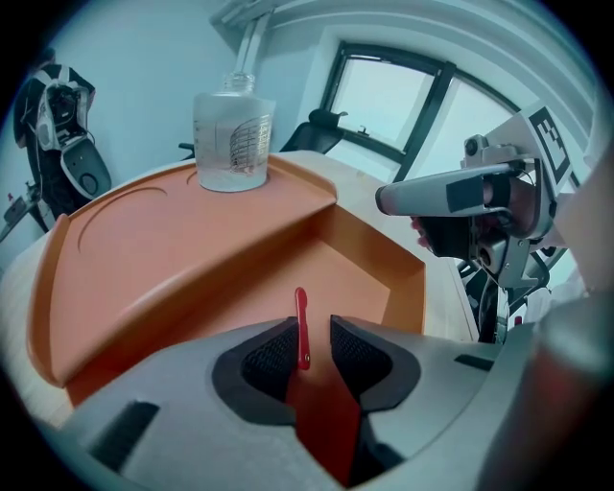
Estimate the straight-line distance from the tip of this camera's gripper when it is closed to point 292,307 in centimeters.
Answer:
2.6

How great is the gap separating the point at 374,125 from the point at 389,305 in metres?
1.424

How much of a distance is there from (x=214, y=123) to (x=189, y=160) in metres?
0.401

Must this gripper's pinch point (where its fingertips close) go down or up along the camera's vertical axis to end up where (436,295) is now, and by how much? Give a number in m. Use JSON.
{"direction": "down", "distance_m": 0.025}

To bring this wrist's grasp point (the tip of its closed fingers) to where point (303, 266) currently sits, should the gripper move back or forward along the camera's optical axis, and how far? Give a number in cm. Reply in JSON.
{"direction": "forward", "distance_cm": 3.9}

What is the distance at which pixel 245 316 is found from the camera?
0.338ft

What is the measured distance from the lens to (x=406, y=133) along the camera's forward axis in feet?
2.782

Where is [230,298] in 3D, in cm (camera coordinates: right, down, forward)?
(-6.7, 4.5, 10.7)

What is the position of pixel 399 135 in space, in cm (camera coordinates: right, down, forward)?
(70.3, -87.6, 88.7)

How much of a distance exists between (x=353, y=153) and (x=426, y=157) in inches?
24.24

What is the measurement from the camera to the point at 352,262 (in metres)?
0.169

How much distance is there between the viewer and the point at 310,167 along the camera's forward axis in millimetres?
459

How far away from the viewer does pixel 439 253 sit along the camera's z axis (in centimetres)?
9.5

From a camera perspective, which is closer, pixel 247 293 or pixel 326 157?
pixel 247 293

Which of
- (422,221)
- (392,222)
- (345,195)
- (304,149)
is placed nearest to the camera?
(422,221)

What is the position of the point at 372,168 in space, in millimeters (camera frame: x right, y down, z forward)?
(536, -674, 1127)

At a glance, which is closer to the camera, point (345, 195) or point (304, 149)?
point (345, 195)

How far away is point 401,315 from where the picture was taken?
0.107m

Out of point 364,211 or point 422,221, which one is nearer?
point 422,221

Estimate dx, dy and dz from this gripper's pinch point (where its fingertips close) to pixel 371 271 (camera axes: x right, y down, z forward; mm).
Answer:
(62, -22, 51)

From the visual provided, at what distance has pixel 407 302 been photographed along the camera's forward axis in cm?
11.2

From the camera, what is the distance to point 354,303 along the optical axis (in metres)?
0.135

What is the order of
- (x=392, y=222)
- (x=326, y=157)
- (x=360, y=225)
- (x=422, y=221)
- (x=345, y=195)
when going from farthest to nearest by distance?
(x=326, y=157) → (x=345, y=195) → (x=392, y=222) → (x=360, y=225) → (x=422, y=221)

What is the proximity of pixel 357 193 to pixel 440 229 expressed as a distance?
328 millimetres

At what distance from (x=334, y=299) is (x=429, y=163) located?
1.350m

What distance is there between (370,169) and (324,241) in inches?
50.17

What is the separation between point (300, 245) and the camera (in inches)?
6.54
